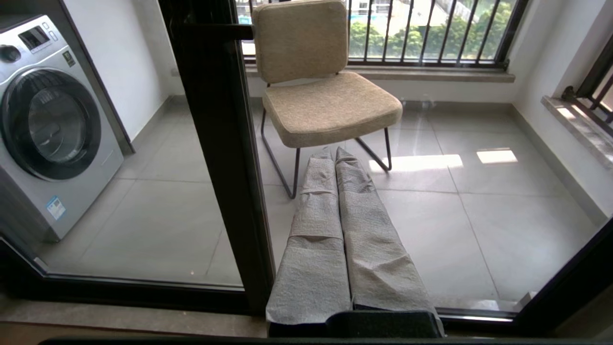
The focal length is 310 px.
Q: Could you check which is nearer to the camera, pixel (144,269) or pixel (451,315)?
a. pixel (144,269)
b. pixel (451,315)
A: b. pixel (451,315)
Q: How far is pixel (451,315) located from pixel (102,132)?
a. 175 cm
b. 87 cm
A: a. 175 cm
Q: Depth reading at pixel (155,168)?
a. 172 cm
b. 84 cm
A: a. 172 cm
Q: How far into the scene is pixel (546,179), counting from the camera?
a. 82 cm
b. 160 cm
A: b. 160 cm
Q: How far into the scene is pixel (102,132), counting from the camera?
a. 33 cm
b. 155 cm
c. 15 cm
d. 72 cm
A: b. 155 cm
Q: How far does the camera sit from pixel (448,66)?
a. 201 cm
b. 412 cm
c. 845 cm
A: a. 201 cm
